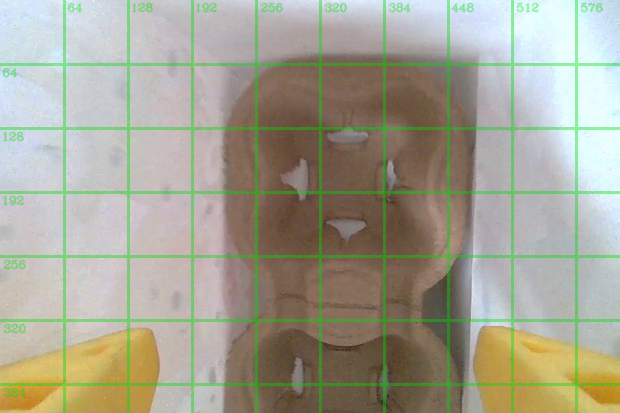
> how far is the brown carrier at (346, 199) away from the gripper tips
Something like 13.4 cm.
